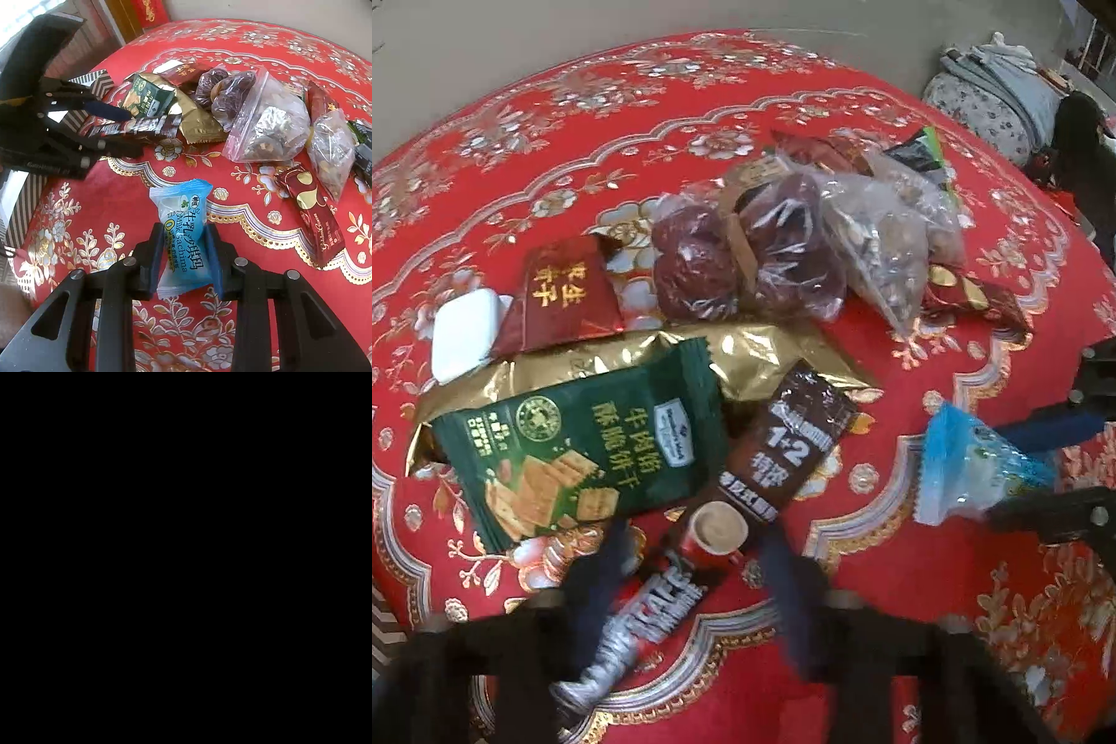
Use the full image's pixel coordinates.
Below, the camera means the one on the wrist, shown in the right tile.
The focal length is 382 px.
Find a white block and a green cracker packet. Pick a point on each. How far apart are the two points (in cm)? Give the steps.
White block: at (462, 335), depth ≈ 13.6 cm
Green cracker packet: at (587, 454), depth ≈ 11.3 cm
Difference in the image plane ≈ 7.9 cm
Depth difference = 13.6 − 11.3 = 2.3 cm
Distance = √(difference in the image plane² + depth difference²) = √(7.9² + 2.3²) = 8.2 cm
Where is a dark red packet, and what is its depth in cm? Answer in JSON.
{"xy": [566, 297], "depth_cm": 13.1}
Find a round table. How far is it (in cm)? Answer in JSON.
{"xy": [864, 642], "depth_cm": 6.4}
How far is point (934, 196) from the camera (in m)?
0.14
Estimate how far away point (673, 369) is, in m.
0.12
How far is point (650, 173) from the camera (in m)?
0.19
